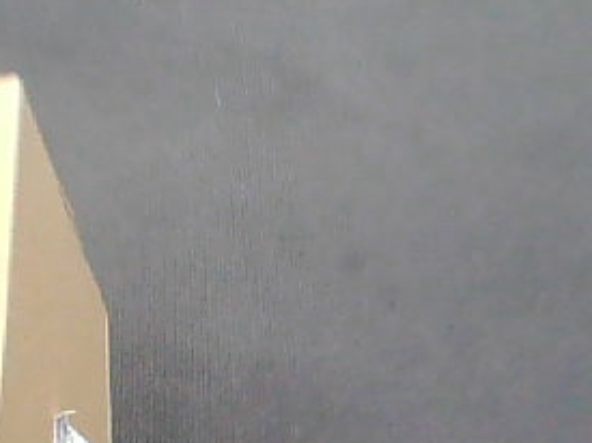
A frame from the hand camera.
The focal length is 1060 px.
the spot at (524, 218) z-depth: 541 millimetres.
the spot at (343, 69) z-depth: 607 millimetres.
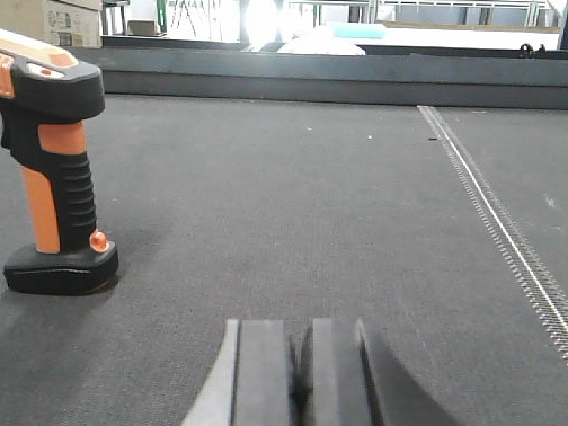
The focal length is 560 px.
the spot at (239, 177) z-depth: 638 millimetres.
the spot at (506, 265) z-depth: 457 millimetres.
